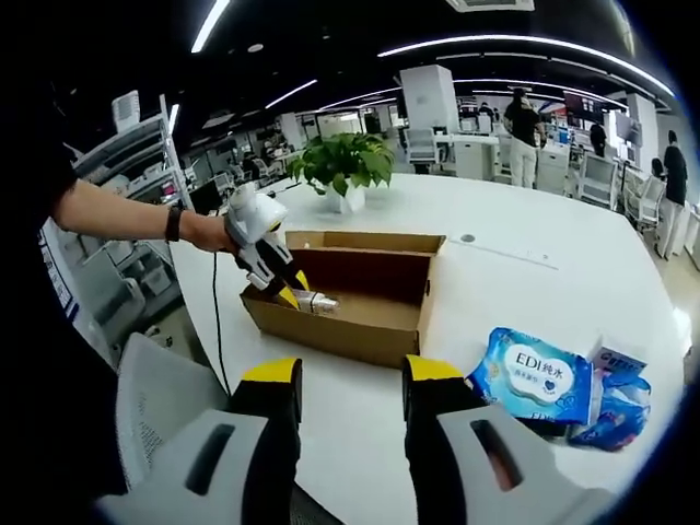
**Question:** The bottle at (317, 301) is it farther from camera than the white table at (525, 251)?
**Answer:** No.

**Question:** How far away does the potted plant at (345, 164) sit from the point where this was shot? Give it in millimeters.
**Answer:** Close to 693 millimeters.

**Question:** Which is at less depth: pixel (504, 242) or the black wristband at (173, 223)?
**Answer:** The black wristband at (173, 223) is closer.

